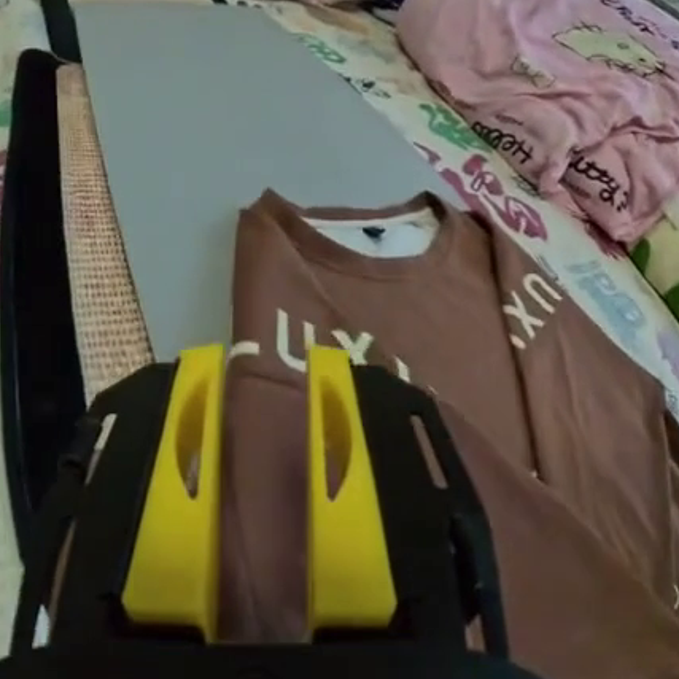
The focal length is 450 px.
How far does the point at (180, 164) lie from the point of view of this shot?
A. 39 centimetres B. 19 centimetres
A
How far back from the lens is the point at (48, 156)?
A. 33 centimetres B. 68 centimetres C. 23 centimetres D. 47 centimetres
A
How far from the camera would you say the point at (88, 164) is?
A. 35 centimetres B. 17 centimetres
A
